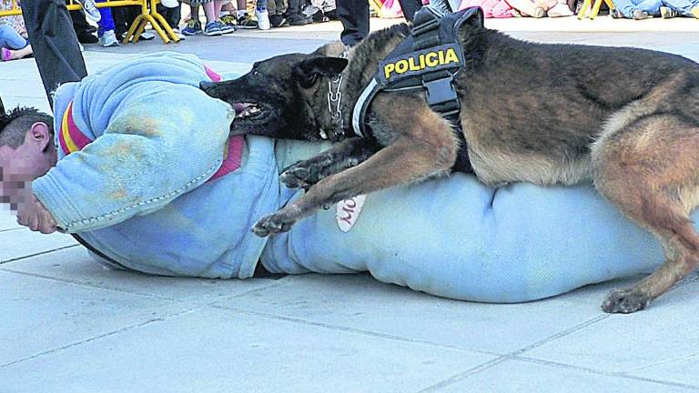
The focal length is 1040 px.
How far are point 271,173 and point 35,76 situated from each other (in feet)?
22.6

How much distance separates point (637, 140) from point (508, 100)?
0.46m

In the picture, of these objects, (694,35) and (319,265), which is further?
(694,35)

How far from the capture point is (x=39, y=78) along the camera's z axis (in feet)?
31.7

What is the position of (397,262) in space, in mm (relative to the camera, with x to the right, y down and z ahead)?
(157, 217, 3420)

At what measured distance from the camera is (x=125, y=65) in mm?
3723

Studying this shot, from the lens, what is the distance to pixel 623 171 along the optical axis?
3.25 meters

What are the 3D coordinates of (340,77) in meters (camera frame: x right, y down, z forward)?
(-0.03, -0.43, 3.79)

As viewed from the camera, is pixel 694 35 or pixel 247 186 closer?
pixel 247 186

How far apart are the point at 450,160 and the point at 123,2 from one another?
34.0ft

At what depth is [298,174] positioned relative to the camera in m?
3.61

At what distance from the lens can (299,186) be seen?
362cm

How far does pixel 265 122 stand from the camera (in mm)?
3748

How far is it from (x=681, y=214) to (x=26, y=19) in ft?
15.9

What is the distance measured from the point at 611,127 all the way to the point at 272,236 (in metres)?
1.20

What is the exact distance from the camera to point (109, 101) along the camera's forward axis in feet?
11.8

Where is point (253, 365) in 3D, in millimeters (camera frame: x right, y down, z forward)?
(-264, 465, 2861)

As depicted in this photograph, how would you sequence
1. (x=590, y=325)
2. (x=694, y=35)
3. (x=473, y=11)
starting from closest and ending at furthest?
(x=590, y=325), (x=473, y=11), (x=694, y=35)

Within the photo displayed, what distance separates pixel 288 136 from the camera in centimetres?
381

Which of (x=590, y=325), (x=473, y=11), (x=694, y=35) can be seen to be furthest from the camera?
(x=694, y=35)

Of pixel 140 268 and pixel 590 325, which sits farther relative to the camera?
pixel 140 268

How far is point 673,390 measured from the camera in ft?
8.35

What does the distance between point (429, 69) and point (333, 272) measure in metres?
0.79
